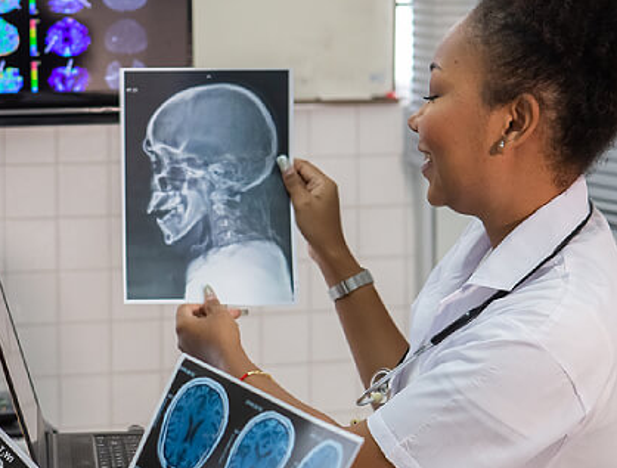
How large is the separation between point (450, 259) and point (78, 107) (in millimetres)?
1282

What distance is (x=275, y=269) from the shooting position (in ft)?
7.06

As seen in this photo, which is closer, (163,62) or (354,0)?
(163,62)

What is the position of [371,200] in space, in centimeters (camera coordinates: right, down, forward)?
(19, -10, 404)

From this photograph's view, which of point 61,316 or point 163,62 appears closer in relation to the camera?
point 163,62

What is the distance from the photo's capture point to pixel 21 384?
1868 millimetres

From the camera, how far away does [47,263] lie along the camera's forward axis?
3.75 meters

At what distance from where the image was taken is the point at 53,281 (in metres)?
3.76

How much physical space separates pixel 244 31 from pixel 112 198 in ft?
2.00

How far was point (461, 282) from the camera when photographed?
6.77 ft

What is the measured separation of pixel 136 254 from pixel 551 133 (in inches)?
27.5

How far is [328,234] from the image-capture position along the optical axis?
2149 millimetres

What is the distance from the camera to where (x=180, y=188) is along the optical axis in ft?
7.02

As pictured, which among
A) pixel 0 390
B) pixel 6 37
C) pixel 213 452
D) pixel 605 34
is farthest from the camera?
pixel 0 390

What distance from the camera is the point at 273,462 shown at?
1220mm

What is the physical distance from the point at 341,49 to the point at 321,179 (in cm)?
179

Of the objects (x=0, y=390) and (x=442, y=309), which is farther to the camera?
(x=0, y=390)

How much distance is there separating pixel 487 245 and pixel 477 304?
0.20 metres

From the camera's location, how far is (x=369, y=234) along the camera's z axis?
13.3ft

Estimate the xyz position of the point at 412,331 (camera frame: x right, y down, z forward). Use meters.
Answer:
(0.16, 0.15, 2.10)

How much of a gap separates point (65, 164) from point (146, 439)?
2418 mm

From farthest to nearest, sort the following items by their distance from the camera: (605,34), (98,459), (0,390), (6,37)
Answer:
(0,390) > (6,37) > (98,459) > (605,34)

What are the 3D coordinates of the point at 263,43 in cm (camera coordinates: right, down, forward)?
(-13, -55, 380)
